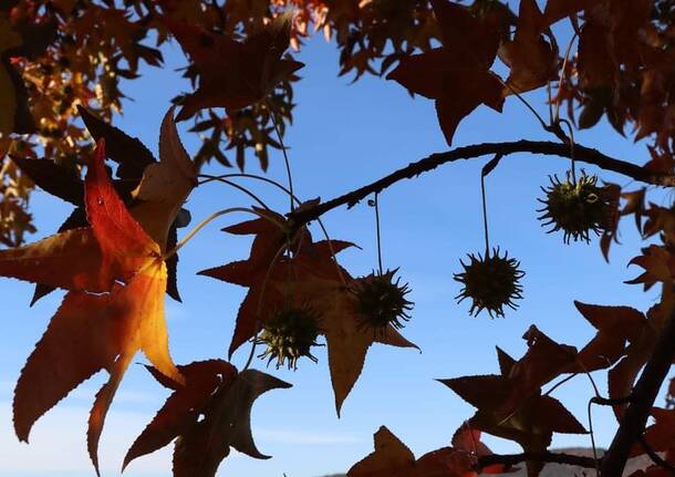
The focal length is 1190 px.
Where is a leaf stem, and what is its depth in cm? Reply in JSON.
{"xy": [211, 219], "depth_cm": 51.8}
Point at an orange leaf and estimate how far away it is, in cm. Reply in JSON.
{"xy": [236, 59], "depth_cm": 56.6}
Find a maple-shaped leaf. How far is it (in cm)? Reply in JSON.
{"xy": [299, 291], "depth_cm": 57.8}
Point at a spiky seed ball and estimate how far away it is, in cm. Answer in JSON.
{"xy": [575, 207], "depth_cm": 58.6}
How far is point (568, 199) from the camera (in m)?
0.585
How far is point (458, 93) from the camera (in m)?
0.587
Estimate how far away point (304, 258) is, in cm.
58.1
